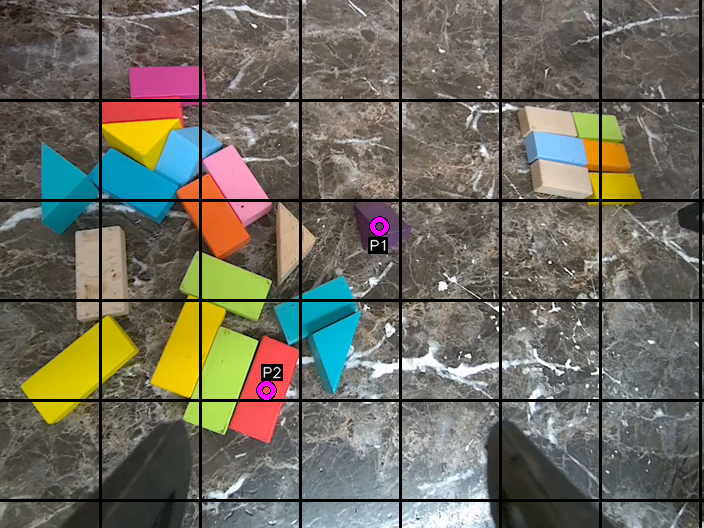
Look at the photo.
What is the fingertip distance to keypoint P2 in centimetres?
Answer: 19.1 centimetres in a straight line.
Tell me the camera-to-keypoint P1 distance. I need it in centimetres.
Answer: 31.4 centimetres.
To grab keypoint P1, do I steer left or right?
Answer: I'm going with right.
